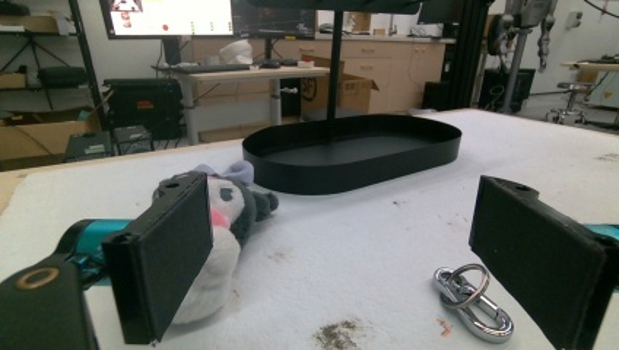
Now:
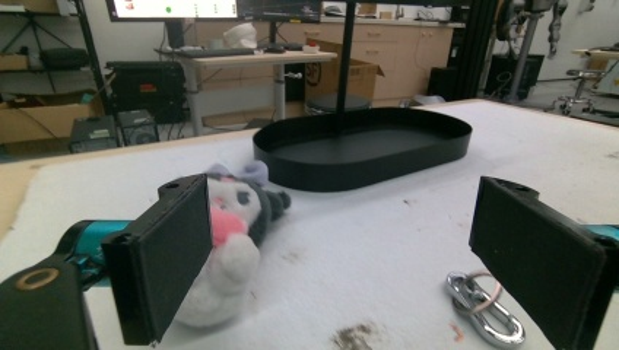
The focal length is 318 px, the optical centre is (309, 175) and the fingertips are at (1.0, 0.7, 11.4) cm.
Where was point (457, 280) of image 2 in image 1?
[445, 276]
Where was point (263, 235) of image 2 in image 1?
[248, 234]
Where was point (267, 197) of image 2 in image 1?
[253, 197]
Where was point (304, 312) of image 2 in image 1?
[287, 310]
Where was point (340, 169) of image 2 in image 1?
[331, 173]
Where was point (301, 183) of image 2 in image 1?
[290, 186]
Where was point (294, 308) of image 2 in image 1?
[277, 305]
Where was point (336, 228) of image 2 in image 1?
[324, 228]
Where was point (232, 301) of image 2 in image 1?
[212, 297]
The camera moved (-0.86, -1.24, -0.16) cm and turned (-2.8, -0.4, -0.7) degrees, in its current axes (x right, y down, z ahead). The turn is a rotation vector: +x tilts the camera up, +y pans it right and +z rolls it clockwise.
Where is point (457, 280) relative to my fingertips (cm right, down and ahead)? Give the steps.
Same point in image 1: (445, 276)
Lens distortion: small
With the camera's turn undone = (445, 276) rotated by (2.8, 0.4, 0.7) degrees = (445, 261)
Parallax in y = 261 - 280 = -19 px
Pixels from centre = 261 - 175 = 86 px
Depth = (focal length × move down - pixels from centre × move ahead) / parallax = (318 × (-1.24) - 86 × (-0.16)) / (-19) = (-394.32 - (-13.76)) / (-19) = -380.56 / (-19) = 20.0 cm
Right of the camera = (x - centre x) × depth / focal length = (457 - 309) × 20.0 / 318 = 9.3 cm
Down from the camera = (y - centre y) × depth / focal length = (280 - 175) × 20.0 / 318 = 6.6 cm
Offset = (right, down, depth) - fingertips = (9.3, 6.6, 20.0) - (1.0, 0.7, 11.4) = (8.3, 5.9, 8.6) cm
If I closed now, would that point be between the fingertips? no
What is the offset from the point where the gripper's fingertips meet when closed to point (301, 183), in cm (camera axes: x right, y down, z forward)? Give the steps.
Same point in image 1: (290, 186)
Lens distortion: small
With the camera's turn undone = (290, 186) rotated by (2.8, 0.4, 0.7) degrees = (292, 170)
Parallax in y = 170 - 183 = -13 px
Pixels from centre = 170 - 175 = -5 px
Depth = (focal length × move down - pixels from centre × move ahead) / parallax = (318 × (-1.24) - (-5) × (-0.16)) / (-13) = (-394.32 - 0.8) / (-13) = -395.12 / (-13) = 30.4 cm
Right of the camera = (x - centre x) × depth / focal length = (301 - 309) × 30.4 / 318 = -0.8 cm
Down from the camera = (y - centre y) × depth / focal length = (183 - 175) × 30.4 / 318 = 0.8 cm
Offset = (right, down, depth) - fingertips = (-0.8, 0.8, 30.4) - (1.0, 0.7, 11.4) = (-1.8, 0.1, 19.0) cm
If I closed now, would that point be between the fingertips? no
